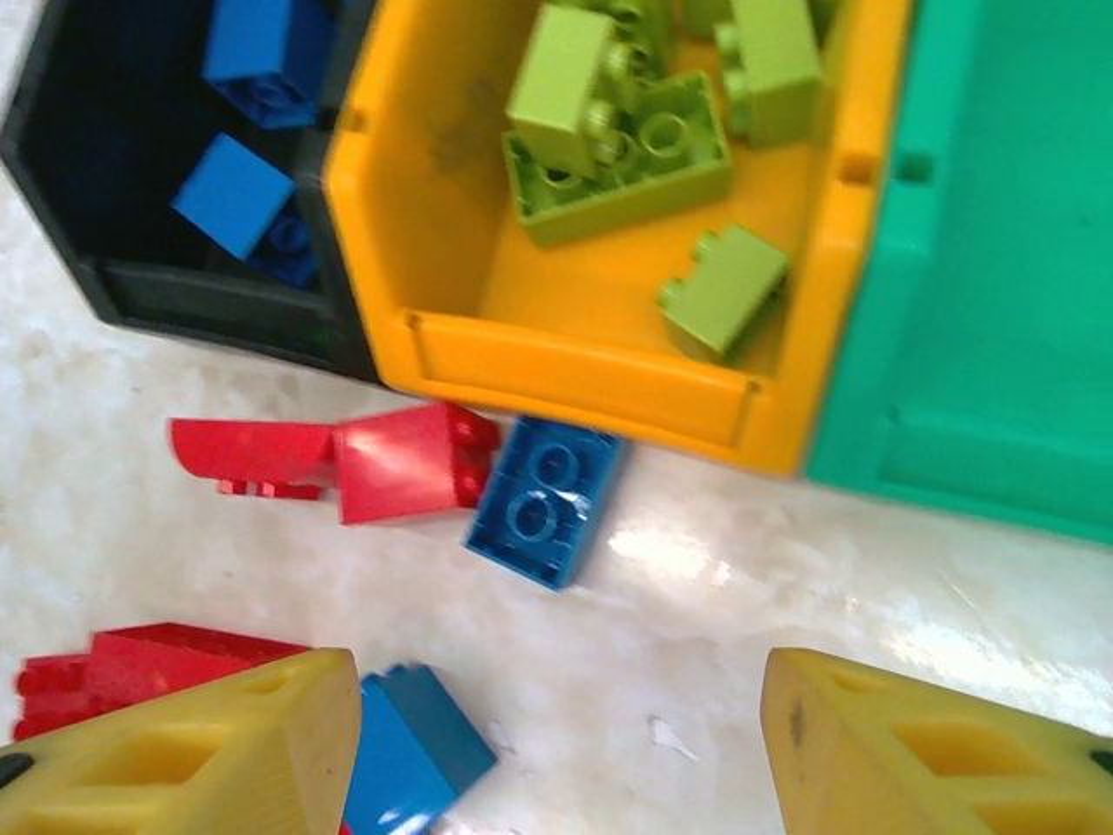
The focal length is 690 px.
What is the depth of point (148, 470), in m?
0.27
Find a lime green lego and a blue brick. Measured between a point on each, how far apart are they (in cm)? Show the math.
Lime green lego: pixel (708, 308), depth: about 17.9 cm
Blue brick: pixel (539, 514), depth: about 20.3 cm
Gap in the image plane: about 7.2 cm
Depth gap = 20.3 - 17.9 = 2.4 cm
Straight-line distance = sqrt(gap in the image plane^2 + depth gap^2) = sqrt(7.2^2 + 2.4^2) = 7.6 cm
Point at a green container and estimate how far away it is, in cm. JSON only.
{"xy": [971, 399], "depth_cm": 18.3}
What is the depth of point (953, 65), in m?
0.13
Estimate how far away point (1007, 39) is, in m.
0.20
